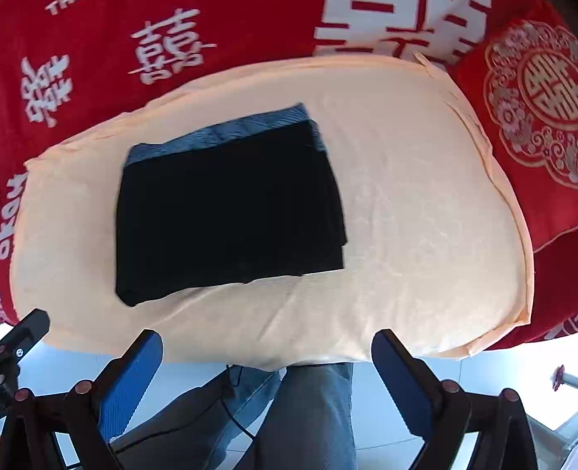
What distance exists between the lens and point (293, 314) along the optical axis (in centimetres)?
31.3

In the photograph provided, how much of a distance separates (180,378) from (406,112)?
97.6 cm

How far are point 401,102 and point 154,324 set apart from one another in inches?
21.08

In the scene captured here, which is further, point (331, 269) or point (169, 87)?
point (169, 87)

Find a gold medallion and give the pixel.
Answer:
[542, 101]

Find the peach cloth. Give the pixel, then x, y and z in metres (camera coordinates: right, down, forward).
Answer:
(418, 209), at (0.180, -0.038, 0.323)

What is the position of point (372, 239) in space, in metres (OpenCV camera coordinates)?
(0.108, 0.004, 0.320)

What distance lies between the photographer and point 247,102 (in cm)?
39.1

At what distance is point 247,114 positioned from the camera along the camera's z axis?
0.385 m

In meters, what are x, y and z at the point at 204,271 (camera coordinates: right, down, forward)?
(-0.087, 0.037, 0.251)

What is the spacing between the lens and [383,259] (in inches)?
12.38

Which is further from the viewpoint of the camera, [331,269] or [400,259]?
[400,259]

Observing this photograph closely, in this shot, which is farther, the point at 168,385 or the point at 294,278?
the point at 168,385

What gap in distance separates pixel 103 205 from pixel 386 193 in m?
0.474

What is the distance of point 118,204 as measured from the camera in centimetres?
28.5

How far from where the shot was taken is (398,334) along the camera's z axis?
0.999 ft

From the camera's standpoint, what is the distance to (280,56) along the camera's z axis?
39.7 centimetres

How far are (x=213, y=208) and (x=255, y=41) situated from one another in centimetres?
33.1

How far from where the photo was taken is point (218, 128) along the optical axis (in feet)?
0.960
